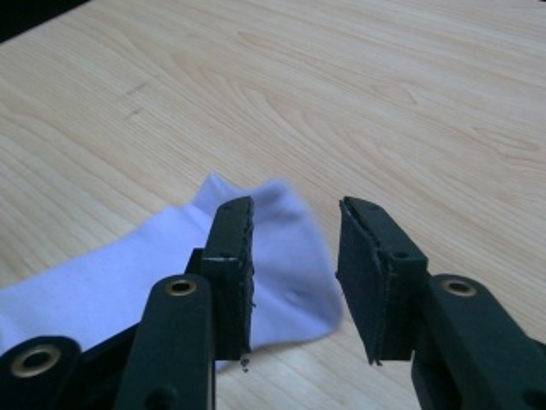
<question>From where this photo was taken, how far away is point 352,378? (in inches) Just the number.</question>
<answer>5.7</answer>
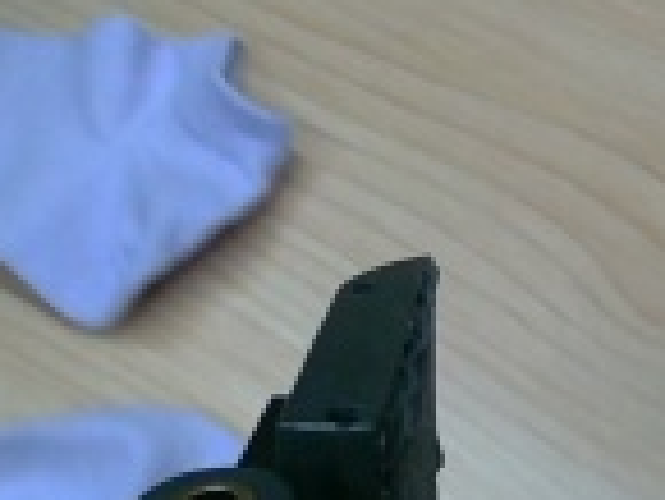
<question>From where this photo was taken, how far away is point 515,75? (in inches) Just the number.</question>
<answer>10.1</answer>
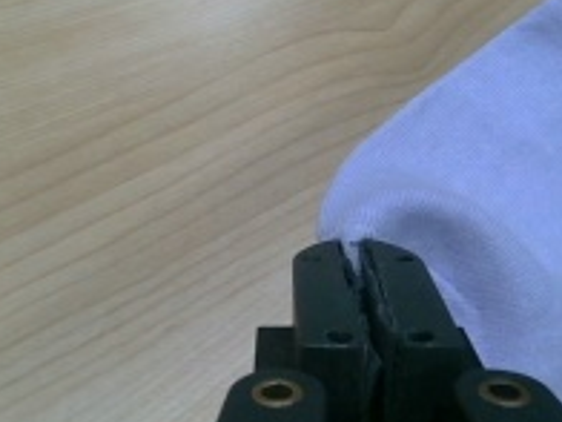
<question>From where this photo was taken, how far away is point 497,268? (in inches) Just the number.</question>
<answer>4.1</answer>
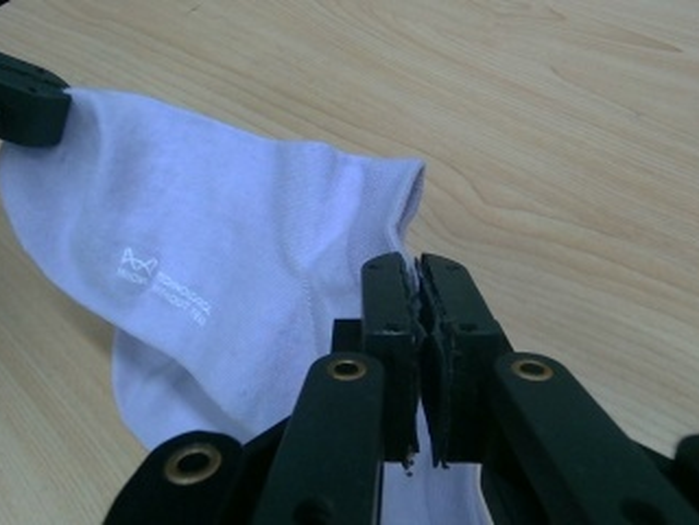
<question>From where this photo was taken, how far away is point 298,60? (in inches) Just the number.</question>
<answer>12.4</answer>
